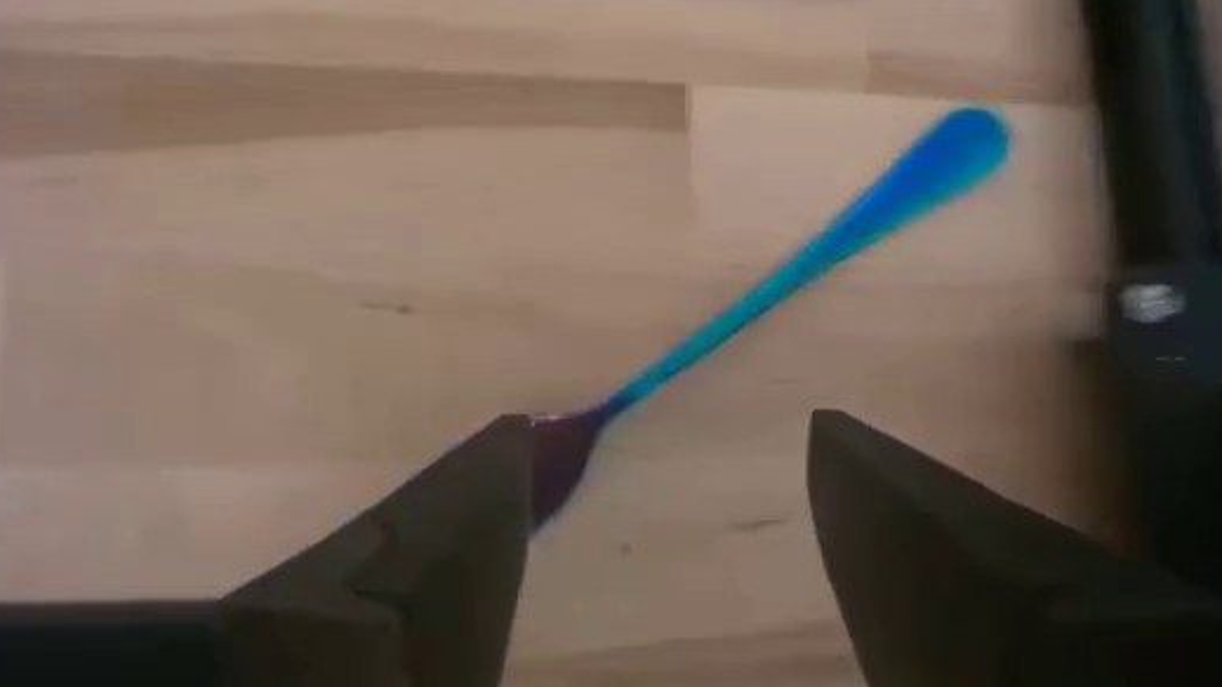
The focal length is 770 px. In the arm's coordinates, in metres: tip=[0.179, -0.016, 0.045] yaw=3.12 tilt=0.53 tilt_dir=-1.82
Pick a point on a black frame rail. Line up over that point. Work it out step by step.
Black frame rail: pixel (1199, 121)
Spot straight below the gripper: (599, 439)
Error right in the image ≈ 0.176 m
Error up in the image ≈ 0.093 m
Image right, in the arm's axes = (cos(yaw), sin(yaw)) = (cos(3.12), sin(3.12)) = (-1.000, 0.022)
Image up, in the arm's axes = (-sin(yaw), cos(yaw)) = (-0.022, -1.000)
Move = error right · image right + error up · image up = 0.176 · (-1.000, 0.022) + 0.093 · (-0.022, -1.000) = (-0.178, -0.089) m
Target = tip + move = (0.179, -0.016) + (-0.178, -0.089) = (0.001, -0.105) m
Length of the move = √((-0.178)² + (-0.089)²) = 0.199 m
Already lined up (within 0.02 m)? 0.199 ≥ 0.02, so no
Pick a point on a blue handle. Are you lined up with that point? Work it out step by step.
Blue handle: pixel (822, 250)
Spot straight below the gripper: (599, 439)
Error right in the image ≈ 0.062 m
Error up in the image ≈ 0.052 m
Image right, in the arm's axes = (cos(yaw), sin(yaw)) = (cos(3.12), sin(3.12)) = (-1.000, 0.022)
Image up, in the arm's axes = (-sin(yaw), cos(yaw)) = (-0.022, -1.000)
Move = error right · image right + error up · image up = 0.062 · (-1.000, 0.022) + 0.052 · (-0.022, -1.000) = (-0.063, -0.051) m
Target = tip + move = (0.179, -0.016) + (-0.063, -0.051) = (0.116, -0.067) m
Length of the move = √((-0.063)² + (-0.051)²) = 0.081 m
Lined up (within 0.02 m)? 0.081 ≥ 0.02, so no
